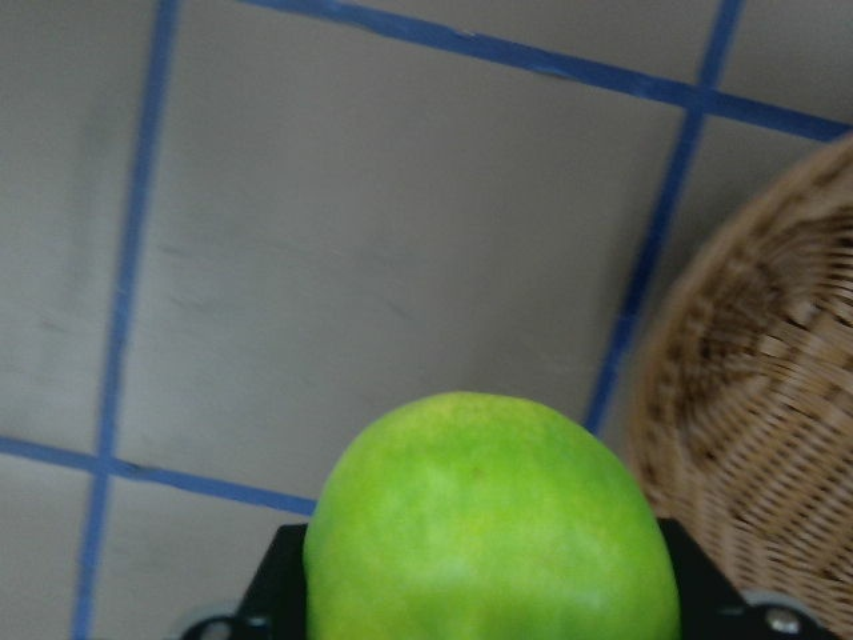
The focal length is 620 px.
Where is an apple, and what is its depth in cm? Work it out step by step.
Position in the image: (475, 519)
Edges: (313, 516), (653, 516)
Size in the image = 653 - 313 = 340 px
Actual size ~ 8.6 cm
Distance = focal length * actual size / size in the image = 620 * 8.6 / 340 = 15.7 cm
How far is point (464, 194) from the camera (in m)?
0.282
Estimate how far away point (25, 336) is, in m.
0.300
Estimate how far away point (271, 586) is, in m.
0.121
